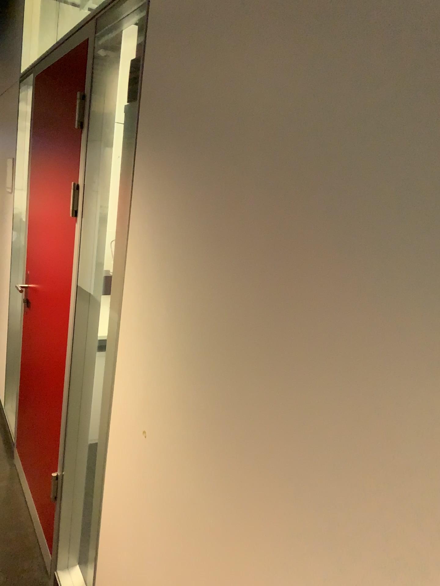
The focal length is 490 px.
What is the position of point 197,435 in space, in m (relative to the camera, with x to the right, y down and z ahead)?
(-0.04, 0.29, 0.96)

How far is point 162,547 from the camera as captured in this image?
1078 mm

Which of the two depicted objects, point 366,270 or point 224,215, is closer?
point 366,270

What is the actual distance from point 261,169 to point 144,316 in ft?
1.78

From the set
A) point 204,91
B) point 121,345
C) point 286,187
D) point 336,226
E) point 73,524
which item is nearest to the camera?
point 336,226

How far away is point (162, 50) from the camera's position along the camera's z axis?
3.77 ft

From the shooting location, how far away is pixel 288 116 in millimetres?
726

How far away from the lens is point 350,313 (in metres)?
0.62

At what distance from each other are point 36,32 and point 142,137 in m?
2.05

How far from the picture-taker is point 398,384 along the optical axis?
55 cm

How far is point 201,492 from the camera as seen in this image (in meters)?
0.94

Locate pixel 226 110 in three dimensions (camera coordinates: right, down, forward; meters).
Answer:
(0.01, -0.32, 0.88)

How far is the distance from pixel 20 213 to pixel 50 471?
168 cm

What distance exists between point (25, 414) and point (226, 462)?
1.82 metres

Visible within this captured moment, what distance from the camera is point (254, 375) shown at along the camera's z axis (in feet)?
2.60

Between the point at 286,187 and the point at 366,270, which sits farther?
the point at 286,187

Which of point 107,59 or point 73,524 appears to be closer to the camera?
point 107,59

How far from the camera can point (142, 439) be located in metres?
1.20

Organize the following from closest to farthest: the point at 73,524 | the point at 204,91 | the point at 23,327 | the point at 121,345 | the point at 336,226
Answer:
the point at 336,226, the point at 204,91, the point at 121,345, the point at 73,524, the point at 23,327

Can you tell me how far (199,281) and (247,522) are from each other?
44cm

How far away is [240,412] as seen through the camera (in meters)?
0.82

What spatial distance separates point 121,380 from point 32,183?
52.1 inches

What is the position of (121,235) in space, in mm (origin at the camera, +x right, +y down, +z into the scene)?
(-332, -173, 1655)
